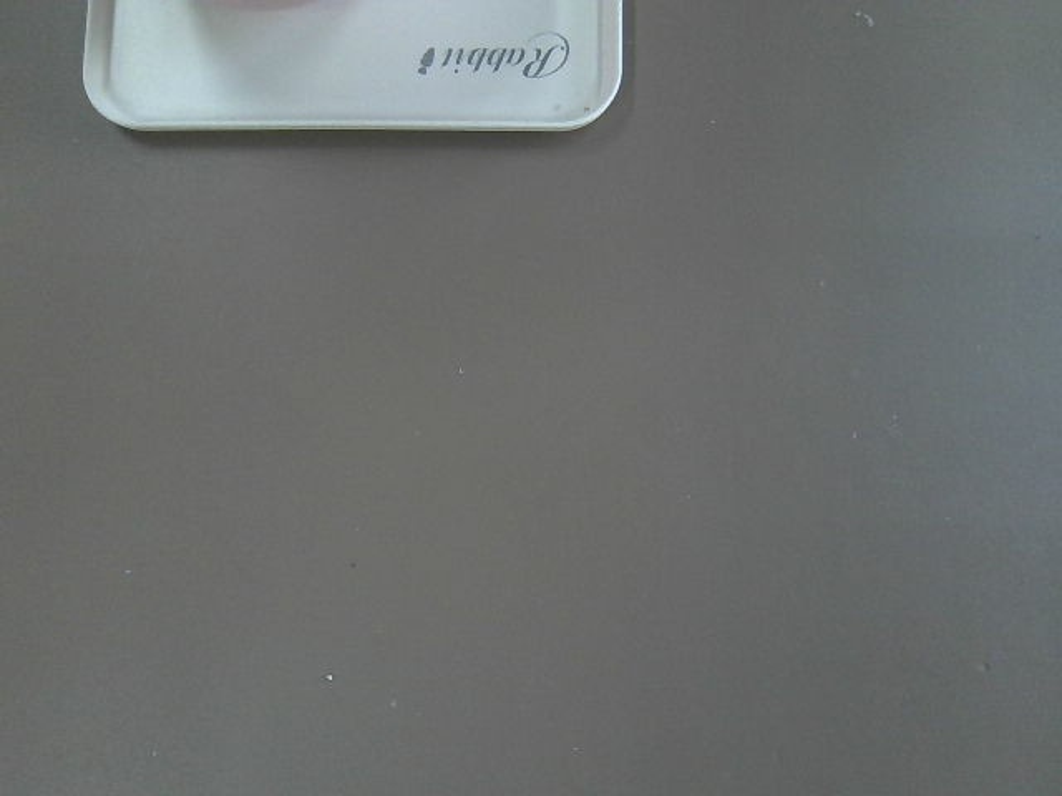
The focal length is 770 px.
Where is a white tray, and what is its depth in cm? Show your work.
Position in the image: (347, 68)
Edges: (83, 65), (623, 65)
Apparent size = 623 − 83 = 540 px
Actual size ≈ 30.8 cm
Distance = focal length × actual size ÷ apparent size = 770 × 30.8 ÷ 540 = 43.9 cm
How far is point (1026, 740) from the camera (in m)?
0.417
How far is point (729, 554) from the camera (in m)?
0.425
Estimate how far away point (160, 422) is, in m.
0.429
